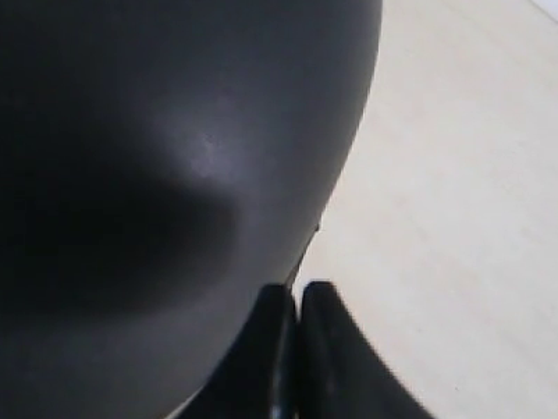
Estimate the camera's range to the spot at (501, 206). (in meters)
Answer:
0.527 meters
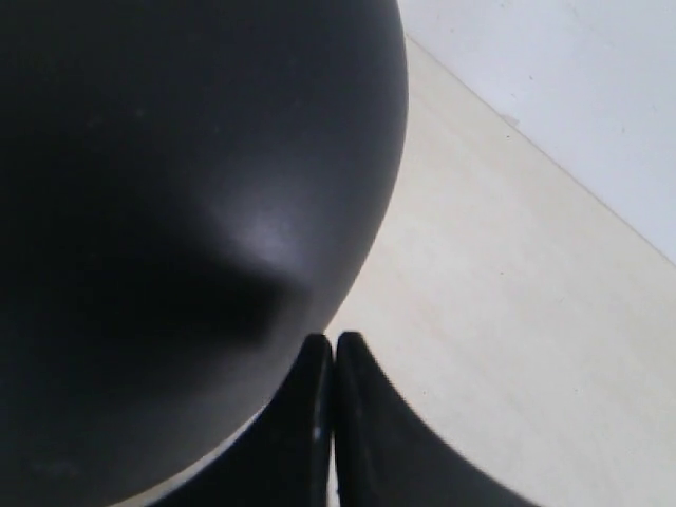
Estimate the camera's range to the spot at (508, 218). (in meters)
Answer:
0.561 meters
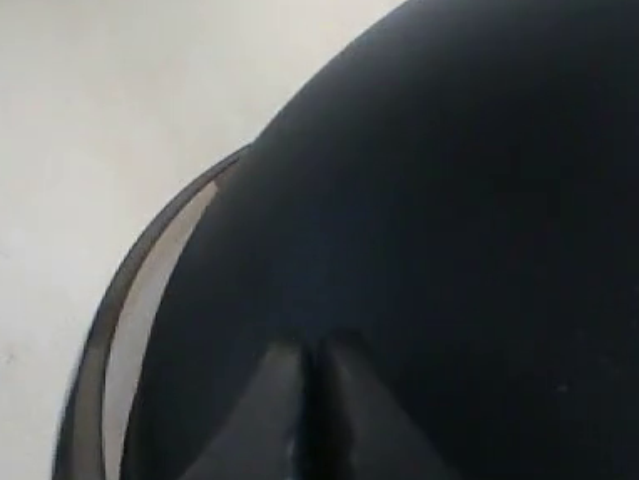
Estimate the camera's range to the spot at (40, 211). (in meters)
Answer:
0.621 meters
